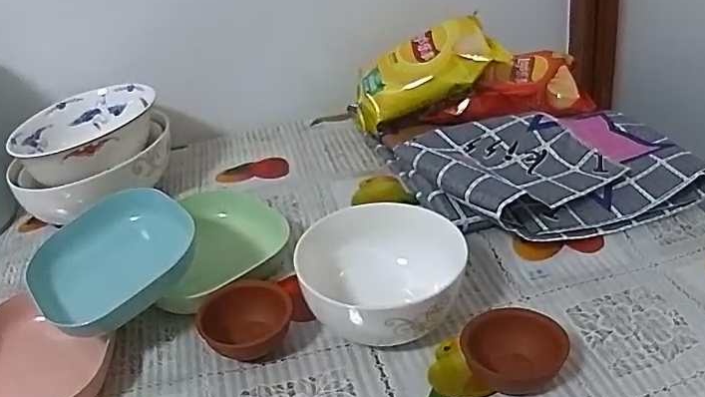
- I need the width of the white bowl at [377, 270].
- 0.116 m
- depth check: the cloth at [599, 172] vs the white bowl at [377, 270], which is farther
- the cloth
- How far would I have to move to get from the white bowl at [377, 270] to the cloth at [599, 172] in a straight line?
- 0.241 m
